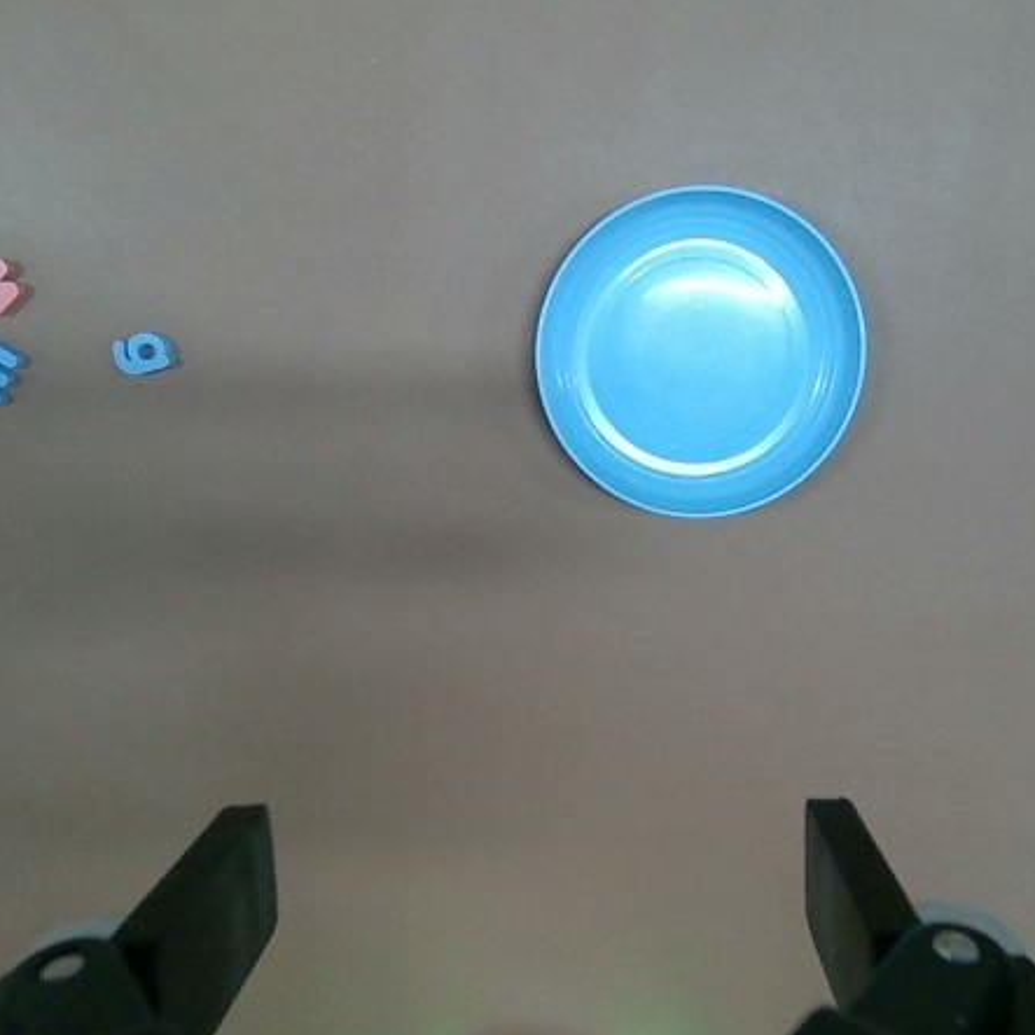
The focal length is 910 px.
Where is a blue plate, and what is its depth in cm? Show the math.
Position in the image: (702, 328)
Edge pixels: (536, 350), (865, 350)
Apparent span = 865 - 536 = 329 px
Actual span ~ 19.6 cm
Depth = focal length * actual span / apparent span = 910 * 19.6 / 329 = 54.2 cm
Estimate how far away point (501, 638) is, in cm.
60.4
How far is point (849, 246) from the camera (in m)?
0.549
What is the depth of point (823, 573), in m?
0.595
